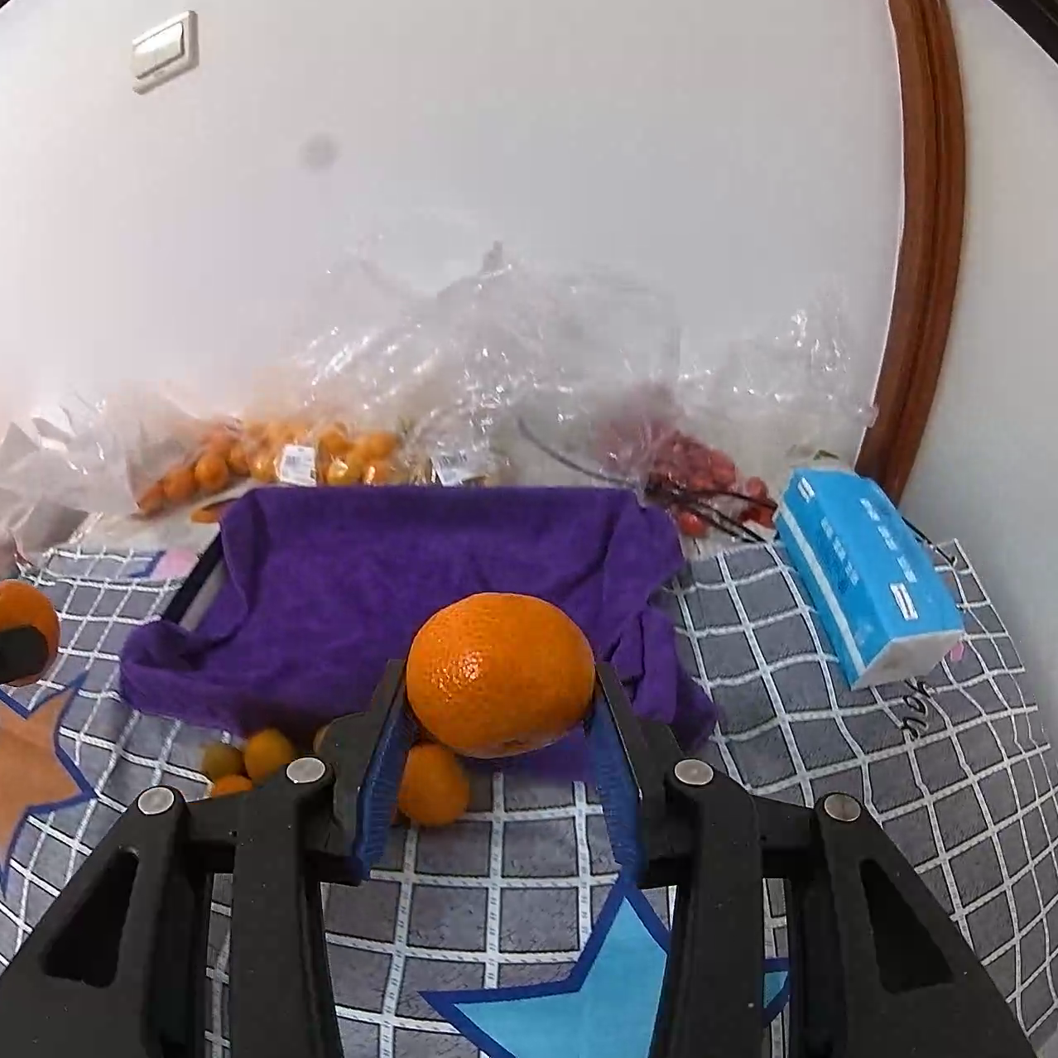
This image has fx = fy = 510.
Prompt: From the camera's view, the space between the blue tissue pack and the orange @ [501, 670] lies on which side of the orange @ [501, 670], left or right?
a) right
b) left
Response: a

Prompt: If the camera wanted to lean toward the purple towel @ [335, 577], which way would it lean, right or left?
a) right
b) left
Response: b

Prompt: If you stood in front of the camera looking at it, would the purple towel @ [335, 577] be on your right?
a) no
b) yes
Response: b

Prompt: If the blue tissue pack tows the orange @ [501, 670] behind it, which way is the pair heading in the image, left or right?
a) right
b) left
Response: a

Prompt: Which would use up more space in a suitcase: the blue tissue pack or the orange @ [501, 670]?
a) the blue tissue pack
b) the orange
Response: a

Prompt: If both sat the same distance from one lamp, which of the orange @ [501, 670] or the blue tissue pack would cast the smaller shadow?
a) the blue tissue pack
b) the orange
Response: b

